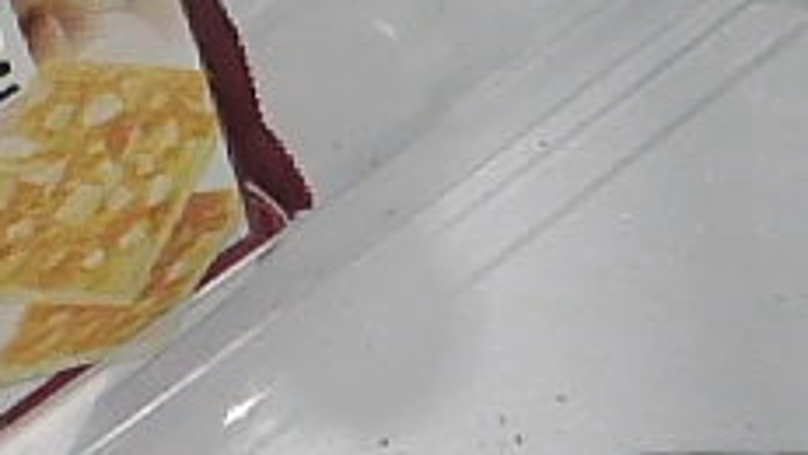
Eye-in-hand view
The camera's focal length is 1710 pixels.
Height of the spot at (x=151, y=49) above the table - 8.4 cm
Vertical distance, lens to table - 35.0 cm
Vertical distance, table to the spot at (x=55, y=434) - 0.0 cm
